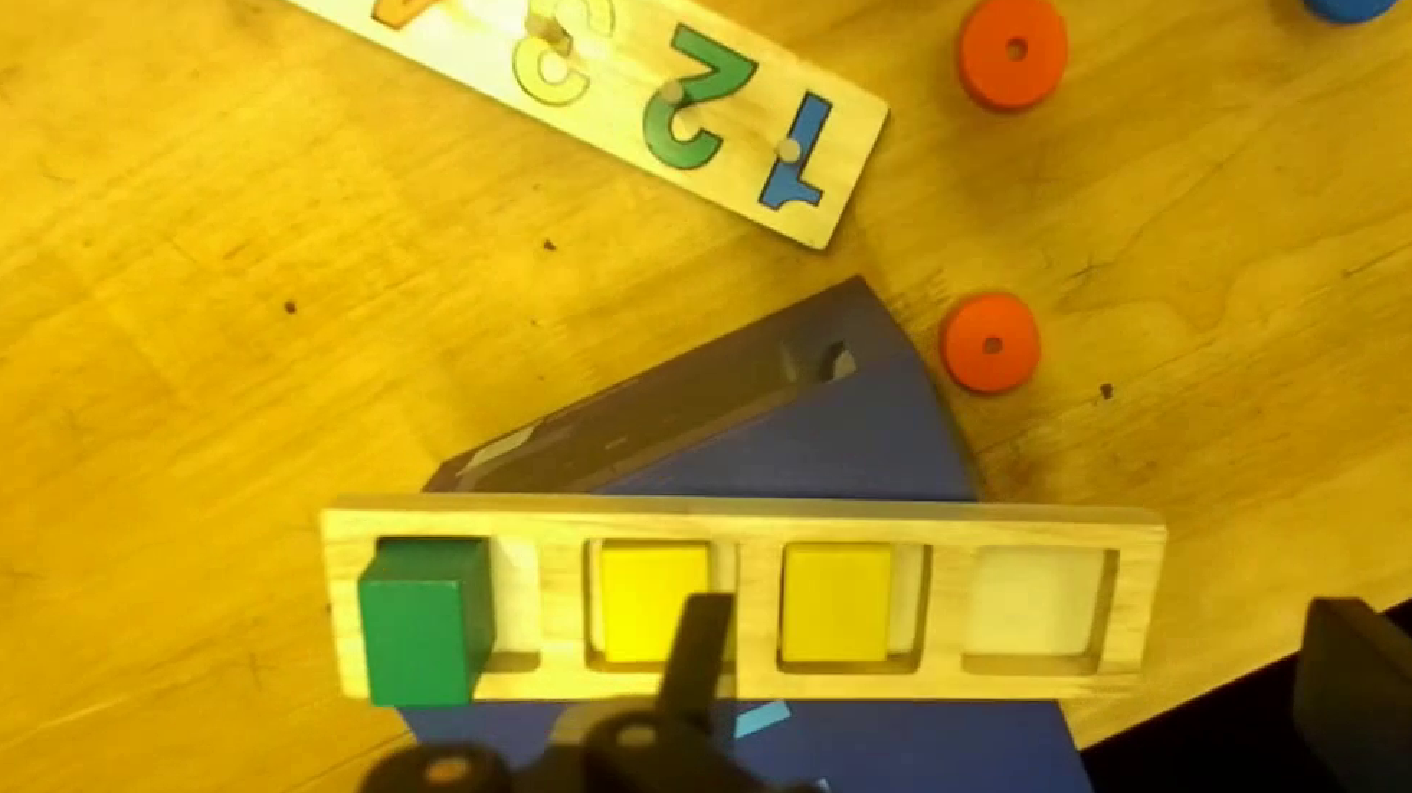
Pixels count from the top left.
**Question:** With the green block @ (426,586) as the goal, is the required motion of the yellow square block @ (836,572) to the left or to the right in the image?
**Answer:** Left.

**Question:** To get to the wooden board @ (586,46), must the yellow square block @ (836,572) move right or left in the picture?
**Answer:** Left.

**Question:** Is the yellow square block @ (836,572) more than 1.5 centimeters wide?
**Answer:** Yes.

